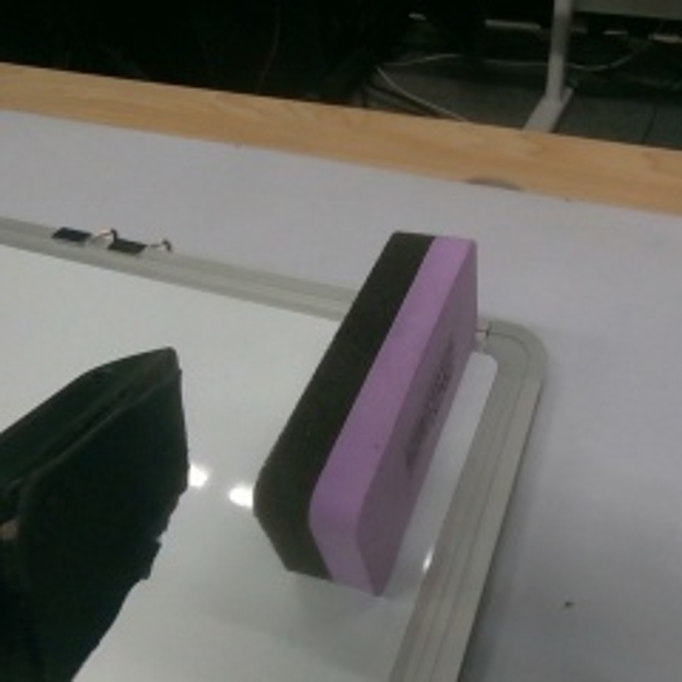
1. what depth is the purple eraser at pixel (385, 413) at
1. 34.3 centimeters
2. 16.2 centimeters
2
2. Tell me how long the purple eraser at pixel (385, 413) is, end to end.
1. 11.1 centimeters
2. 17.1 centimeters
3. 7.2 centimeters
1
